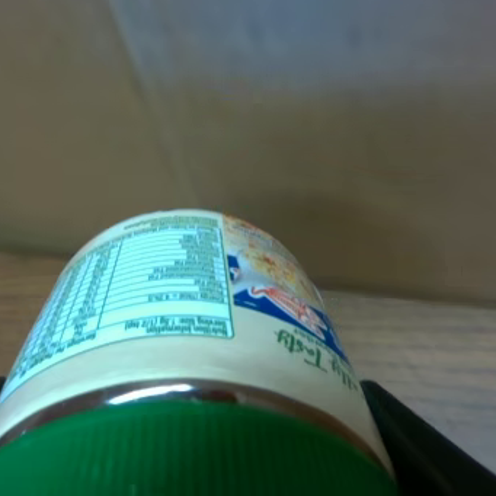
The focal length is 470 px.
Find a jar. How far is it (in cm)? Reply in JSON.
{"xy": [181, 392], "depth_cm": 6.1}
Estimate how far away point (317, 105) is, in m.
0.16
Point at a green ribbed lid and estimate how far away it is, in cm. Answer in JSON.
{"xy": [154, 447], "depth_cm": 5.5}
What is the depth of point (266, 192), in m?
0.20
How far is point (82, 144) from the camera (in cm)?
21.5
